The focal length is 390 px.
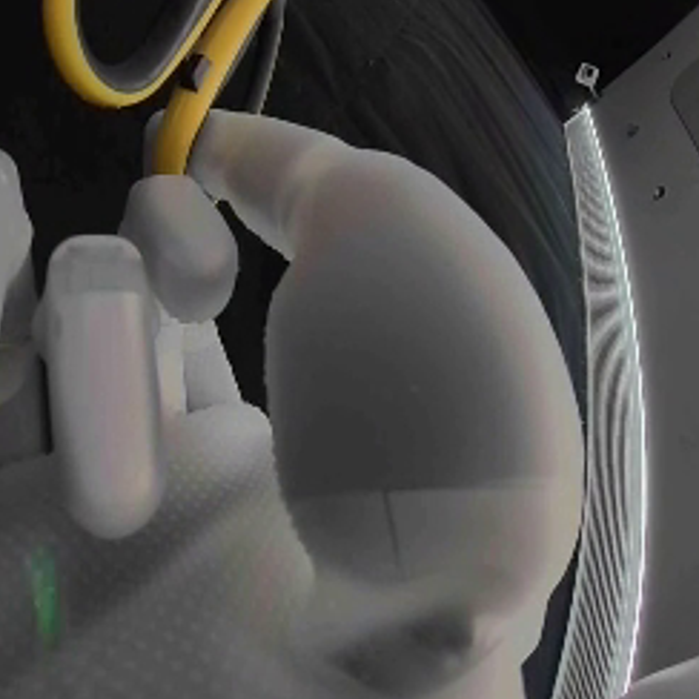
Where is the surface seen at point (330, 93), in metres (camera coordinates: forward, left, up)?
(0.788, 0.027, 0.458)

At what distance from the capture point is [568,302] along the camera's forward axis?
137.4cm

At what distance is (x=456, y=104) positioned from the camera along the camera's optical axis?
3.842ft

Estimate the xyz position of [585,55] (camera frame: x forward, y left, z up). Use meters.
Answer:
(1.847, -1.510, 1.246)

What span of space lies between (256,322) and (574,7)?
7.867 feet

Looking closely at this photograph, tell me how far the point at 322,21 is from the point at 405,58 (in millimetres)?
319

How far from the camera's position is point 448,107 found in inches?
44.29

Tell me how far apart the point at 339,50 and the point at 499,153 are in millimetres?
713

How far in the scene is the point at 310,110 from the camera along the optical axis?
734 millimetres

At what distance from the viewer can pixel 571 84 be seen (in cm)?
197.0

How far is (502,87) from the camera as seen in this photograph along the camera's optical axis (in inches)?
60.37

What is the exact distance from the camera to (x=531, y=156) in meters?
1.49

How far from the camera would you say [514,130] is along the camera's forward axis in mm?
1449

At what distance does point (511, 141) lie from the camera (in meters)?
1.39

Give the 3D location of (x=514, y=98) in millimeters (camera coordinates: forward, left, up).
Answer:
(1588, -819, 866)
